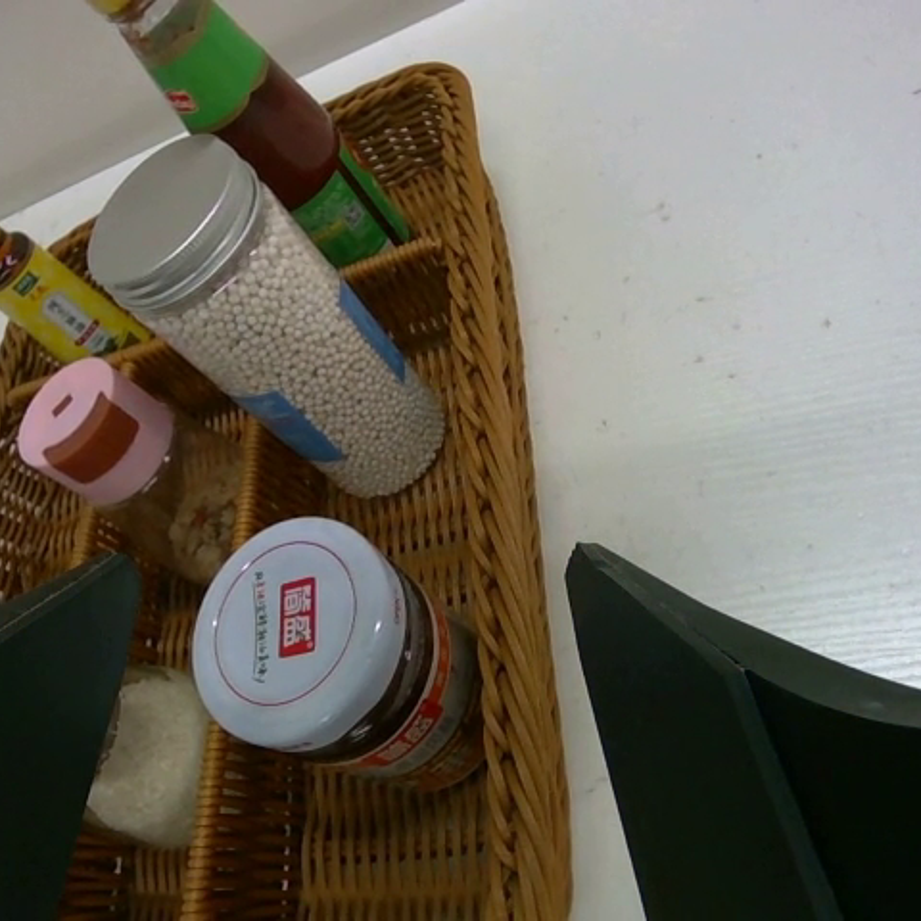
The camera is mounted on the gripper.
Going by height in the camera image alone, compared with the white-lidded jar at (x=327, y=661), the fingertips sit higher.
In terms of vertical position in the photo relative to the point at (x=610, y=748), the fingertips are further up.
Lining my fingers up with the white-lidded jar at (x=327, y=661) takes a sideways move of 0.7 centimeters to the left.
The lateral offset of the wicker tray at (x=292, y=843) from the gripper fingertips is 2.5 centimeters to the left.
